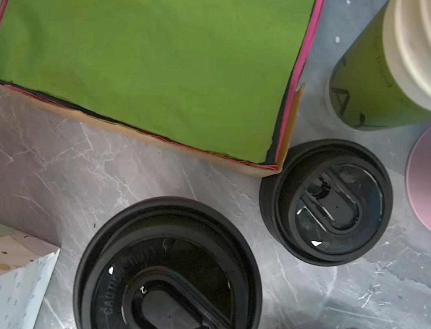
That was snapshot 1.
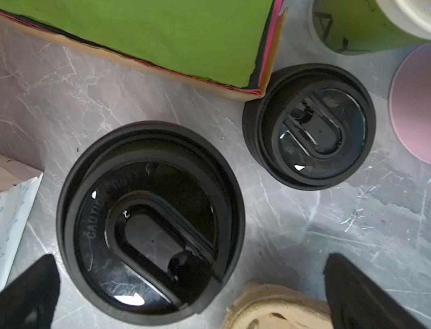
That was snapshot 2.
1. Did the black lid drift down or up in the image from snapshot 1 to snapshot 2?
up
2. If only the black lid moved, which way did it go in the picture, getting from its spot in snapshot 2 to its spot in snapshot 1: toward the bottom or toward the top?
toward the bottom
